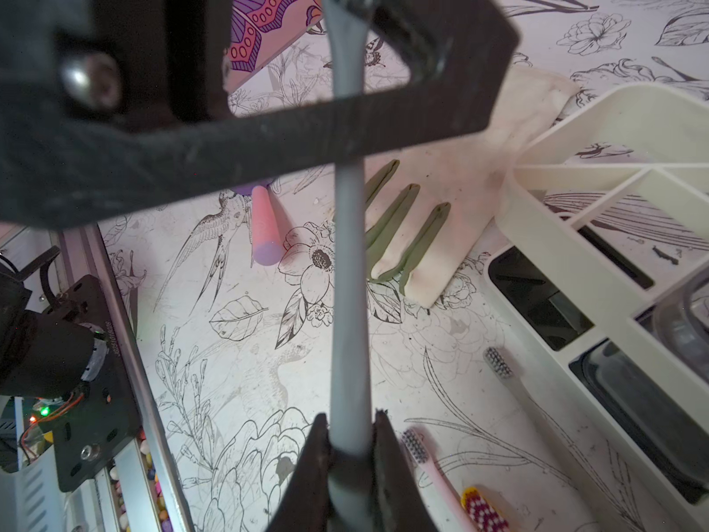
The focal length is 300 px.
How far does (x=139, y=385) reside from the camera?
0.882 feet

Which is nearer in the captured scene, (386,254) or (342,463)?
(342,463)

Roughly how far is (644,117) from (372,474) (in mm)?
186

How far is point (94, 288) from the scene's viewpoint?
32.7 centimetres

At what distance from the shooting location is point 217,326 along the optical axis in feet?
0.90

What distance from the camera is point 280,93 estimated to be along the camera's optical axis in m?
0.41

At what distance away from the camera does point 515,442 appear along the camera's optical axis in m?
0.18

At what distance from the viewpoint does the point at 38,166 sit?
0.04 metres

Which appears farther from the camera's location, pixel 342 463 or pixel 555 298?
pixel 555 298

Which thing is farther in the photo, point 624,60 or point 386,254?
point 624,60

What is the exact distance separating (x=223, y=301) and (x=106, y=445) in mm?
136

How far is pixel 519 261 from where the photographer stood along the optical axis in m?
0.21

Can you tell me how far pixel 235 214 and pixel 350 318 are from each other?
0.959ft

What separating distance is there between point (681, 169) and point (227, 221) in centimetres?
34.2

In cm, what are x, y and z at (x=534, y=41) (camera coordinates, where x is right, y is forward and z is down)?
(19.5, 32.4, -22.6)

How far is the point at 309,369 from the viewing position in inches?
9.25

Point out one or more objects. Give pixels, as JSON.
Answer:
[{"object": "toothbrush", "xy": [348, 300]}]

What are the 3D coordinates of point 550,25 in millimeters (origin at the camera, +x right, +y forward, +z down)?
(215, 328, -246)
